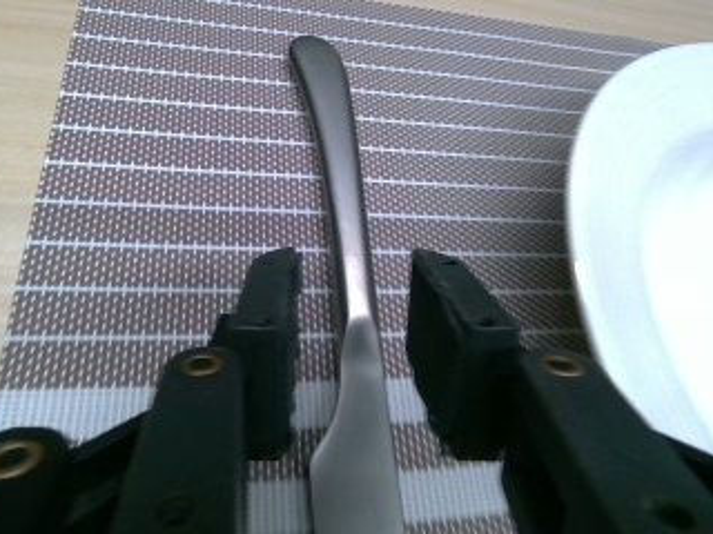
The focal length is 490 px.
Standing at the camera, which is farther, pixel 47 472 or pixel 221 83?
pixel 221 83

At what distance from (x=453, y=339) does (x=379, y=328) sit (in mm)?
59

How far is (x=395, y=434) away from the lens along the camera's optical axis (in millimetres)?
122

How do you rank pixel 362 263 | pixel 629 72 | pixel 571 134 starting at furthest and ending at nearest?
pixel 571 134 → pixel 629 72 → pixel 362 263

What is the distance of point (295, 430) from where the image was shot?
116 millimetres

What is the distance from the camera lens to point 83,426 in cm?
10.3

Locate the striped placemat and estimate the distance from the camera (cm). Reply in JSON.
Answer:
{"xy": [179, 145], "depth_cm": 14.1}

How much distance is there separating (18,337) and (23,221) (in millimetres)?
32

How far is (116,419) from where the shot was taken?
106 millimetres

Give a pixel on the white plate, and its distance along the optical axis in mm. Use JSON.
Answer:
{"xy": [689, 234], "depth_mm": 170}

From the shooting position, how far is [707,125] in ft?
0.55

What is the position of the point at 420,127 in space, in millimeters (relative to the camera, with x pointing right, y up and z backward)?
(22, 48, -171)

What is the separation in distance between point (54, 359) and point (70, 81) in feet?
0.29

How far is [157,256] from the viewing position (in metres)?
0.12

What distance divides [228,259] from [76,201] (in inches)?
1.74

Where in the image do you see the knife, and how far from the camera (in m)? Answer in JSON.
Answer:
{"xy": [348, 223], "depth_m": 0.139}

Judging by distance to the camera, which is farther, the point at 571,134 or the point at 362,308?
the point at 571,134

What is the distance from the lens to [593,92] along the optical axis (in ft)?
0.68

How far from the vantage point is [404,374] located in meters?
0.13

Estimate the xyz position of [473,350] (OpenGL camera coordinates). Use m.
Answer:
(0.017, -0.012, -0.073)
